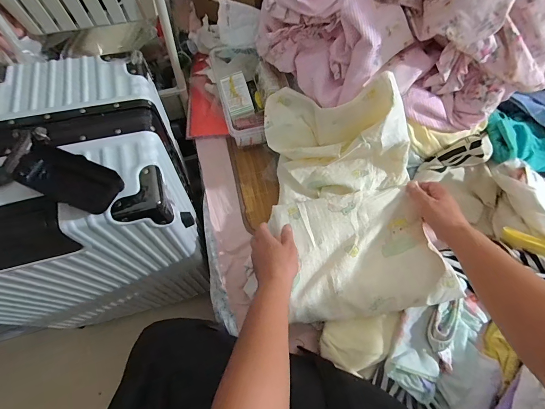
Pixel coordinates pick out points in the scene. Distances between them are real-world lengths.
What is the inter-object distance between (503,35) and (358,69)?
0.20 meters

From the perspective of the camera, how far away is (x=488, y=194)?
0.59 m

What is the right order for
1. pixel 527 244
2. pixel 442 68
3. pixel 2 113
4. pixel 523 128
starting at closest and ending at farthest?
pixel 2 113 < pixel 442 68 < pixel 527 244 < pixel 523 128

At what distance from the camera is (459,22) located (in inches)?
15.58

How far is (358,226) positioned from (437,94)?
25.3 centimetres

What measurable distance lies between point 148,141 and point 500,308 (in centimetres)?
49.1

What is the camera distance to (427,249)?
1.667 feet

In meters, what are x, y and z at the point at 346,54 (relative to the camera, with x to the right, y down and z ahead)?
(0.119, -0.240, 0.481)

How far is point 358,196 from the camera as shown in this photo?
20.56 inches

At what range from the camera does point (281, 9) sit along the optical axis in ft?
1.65

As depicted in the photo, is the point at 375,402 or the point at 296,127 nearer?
the point at 375,402

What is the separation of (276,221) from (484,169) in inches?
16.50

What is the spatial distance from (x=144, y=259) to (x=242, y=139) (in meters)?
0.29

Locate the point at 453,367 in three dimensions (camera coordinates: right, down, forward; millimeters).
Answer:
(291, 263, 485)

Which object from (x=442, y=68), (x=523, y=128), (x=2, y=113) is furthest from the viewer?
(x=523, y=128)

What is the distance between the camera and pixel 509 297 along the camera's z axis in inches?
14.85

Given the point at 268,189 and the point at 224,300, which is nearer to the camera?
the point at 224,300

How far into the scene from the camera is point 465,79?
1.595 feet

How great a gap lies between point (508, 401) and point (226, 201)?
565mm

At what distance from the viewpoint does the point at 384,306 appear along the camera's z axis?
0.47 metres

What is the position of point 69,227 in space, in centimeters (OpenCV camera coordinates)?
(-22.1, 2.5, 32.8)

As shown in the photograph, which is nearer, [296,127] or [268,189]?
[296,127]

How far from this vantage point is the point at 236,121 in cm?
61.3
